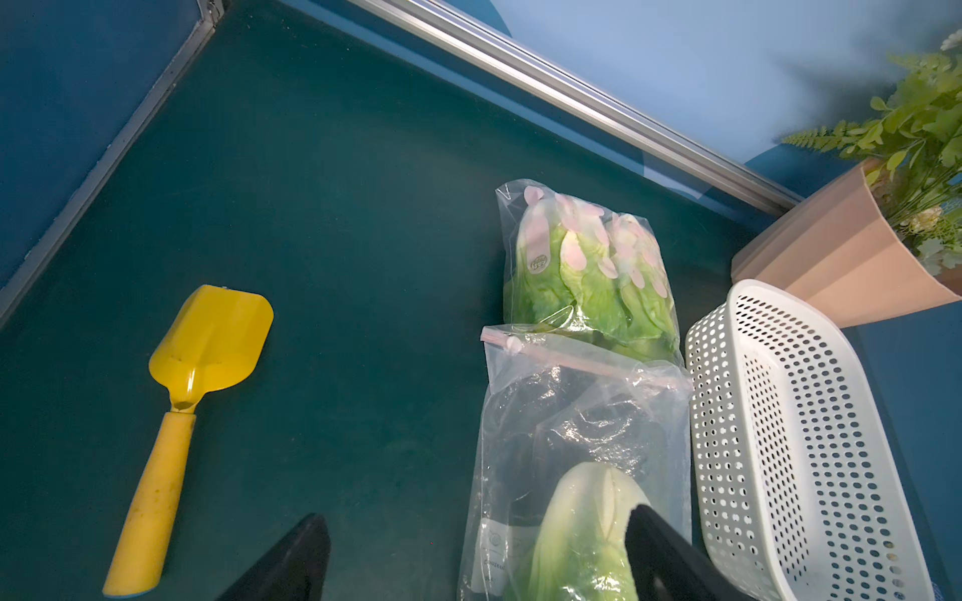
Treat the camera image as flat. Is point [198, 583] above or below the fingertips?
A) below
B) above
A) below
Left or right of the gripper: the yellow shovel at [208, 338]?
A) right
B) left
B) left
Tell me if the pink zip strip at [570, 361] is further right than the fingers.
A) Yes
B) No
A) Yes
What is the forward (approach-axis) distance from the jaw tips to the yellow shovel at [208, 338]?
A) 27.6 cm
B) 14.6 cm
B) 14.6 cm
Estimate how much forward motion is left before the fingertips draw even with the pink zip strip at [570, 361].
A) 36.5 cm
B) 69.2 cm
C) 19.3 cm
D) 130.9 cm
C) 19.3 cm
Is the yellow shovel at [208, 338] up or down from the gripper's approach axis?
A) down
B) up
A) down
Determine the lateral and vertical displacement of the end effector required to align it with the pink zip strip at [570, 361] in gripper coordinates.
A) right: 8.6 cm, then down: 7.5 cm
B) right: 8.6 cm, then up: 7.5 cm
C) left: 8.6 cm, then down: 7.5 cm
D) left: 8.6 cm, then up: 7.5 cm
A) right: 8.6 cm, then down: 7.5 cm
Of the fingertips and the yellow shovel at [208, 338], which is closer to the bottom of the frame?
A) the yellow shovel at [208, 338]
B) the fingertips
B) the fingertips
